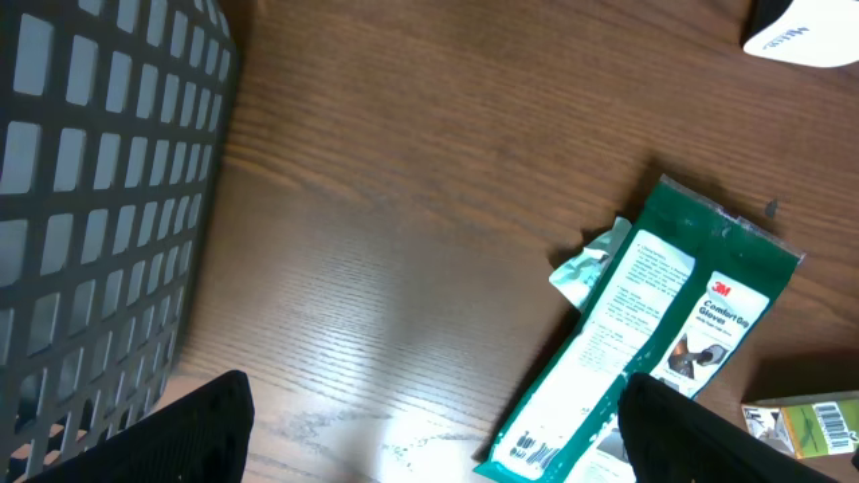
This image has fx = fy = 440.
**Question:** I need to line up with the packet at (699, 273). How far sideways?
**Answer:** Estimate: 8.3 inches right.

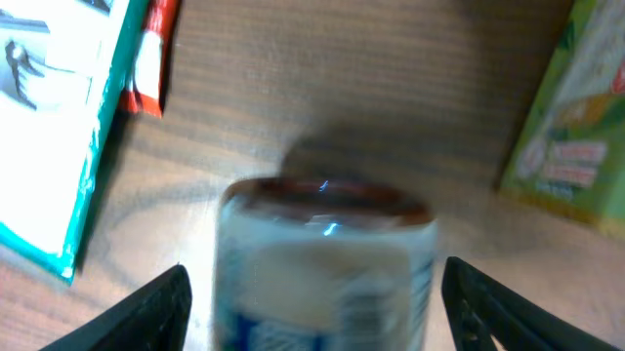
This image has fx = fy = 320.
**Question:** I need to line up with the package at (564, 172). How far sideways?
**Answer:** Estimate: 2.8 inches right.

